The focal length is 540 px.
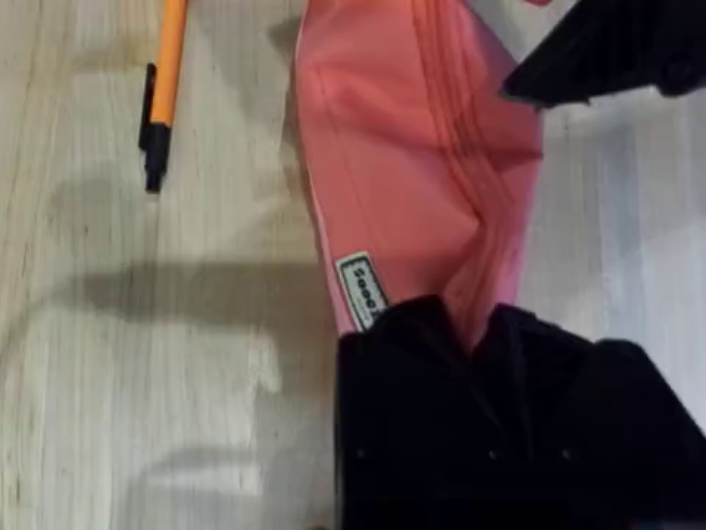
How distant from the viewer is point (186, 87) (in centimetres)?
26.5

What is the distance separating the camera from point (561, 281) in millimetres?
283

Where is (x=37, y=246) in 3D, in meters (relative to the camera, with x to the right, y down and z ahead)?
(-0.148, -0.009, 0.244)

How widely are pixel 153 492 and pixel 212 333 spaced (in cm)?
7.6

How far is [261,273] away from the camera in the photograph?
0.259 m

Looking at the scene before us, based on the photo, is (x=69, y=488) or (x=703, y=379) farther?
(x=703, y=379)

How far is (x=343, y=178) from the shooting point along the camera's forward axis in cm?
22.9

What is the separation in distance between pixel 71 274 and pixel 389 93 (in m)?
0.167

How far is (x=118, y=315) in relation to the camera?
0.246 metres

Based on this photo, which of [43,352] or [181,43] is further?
[181,43]

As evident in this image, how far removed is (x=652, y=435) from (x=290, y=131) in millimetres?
212

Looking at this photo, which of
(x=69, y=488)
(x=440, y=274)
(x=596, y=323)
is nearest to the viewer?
(x=440, y=274)

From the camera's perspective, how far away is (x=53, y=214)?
0.812 feet

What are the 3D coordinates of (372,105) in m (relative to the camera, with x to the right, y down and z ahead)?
(0.008, -0.068, 0.230)

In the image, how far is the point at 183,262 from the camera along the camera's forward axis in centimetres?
25.4

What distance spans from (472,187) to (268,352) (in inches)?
4.75

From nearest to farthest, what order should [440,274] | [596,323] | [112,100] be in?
[440,274] < [112,100] < [596,323]

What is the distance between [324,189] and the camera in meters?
0.233

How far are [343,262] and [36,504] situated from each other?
17.4 centimetres

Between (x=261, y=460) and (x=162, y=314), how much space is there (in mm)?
83

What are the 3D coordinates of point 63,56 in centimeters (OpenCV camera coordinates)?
(-14.2, -10.3, 25.8)

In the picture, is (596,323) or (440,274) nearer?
(440,274)

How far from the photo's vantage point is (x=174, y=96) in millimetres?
258
